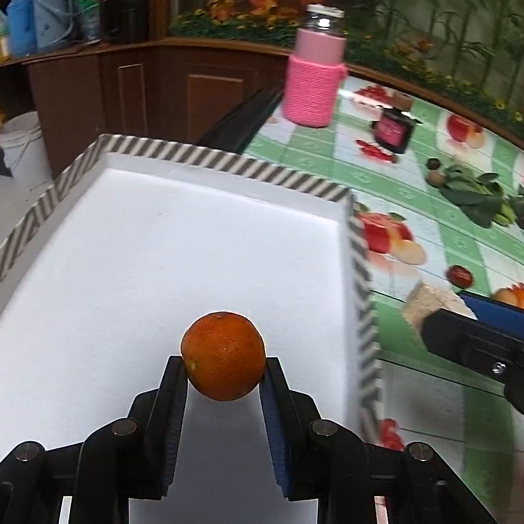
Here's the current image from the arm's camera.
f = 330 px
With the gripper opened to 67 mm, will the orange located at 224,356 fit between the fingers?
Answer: yes
